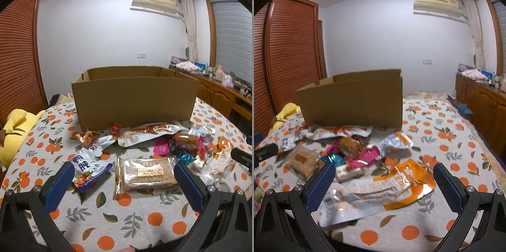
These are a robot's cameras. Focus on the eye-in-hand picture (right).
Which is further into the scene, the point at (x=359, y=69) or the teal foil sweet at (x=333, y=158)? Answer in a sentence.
Given the point at (x=359, y=69) and the teal foil sweet at (x=333, y=158), the farther one from the lens is the point at (x=359, y=69).
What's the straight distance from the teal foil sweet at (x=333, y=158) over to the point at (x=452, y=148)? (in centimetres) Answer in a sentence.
The straight-line distance between the teal foil sweet at (x=333, y=158) and the point at (x=452, y=148) is 22.9 centimetres.
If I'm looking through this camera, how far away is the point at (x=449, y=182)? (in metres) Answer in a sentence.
Seen from the camera, the point at (x=449, y=182) lies at a depth of 0.071 metres.
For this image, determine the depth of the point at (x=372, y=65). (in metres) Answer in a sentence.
The distance between the lens and the point at (x=372, y=65) is 1.991 metres.
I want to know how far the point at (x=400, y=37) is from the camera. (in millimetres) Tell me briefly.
The point at (x=400, y=37) sits 1640 millimetres from the camera.
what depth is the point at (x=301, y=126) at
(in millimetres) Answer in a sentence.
The estimated depth of the point at (x=301, y=126) from the camera is 295 millimetres.
